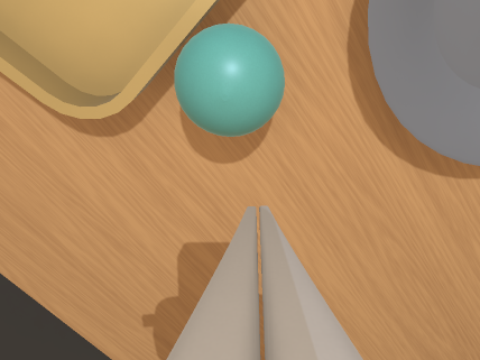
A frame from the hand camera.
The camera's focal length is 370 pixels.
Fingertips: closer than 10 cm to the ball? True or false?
True

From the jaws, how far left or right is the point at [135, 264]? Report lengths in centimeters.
Around 9.3 cm left.

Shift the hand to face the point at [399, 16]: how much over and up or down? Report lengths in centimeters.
Needs 7.5 cm right and 4.7 cm up to point at the point at [399, 16].

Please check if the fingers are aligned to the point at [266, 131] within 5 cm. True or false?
True

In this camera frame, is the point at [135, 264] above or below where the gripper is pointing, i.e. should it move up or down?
Down, in its own frame.

